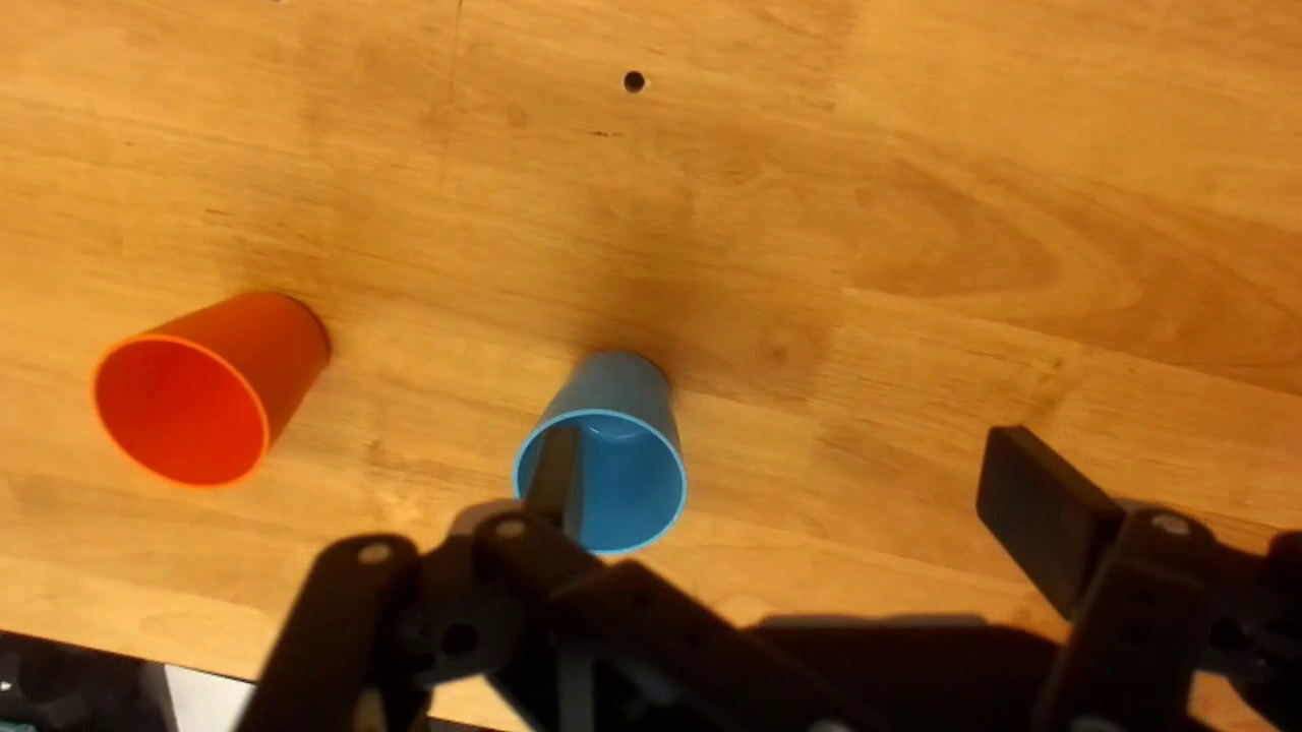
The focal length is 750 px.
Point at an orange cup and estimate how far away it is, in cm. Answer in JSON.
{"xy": [200, 382], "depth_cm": 38.4}
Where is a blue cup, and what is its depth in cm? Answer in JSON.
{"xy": [612, 398], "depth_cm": 31.9}
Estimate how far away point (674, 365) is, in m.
0.395
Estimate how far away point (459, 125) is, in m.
0.347
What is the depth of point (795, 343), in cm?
38.4
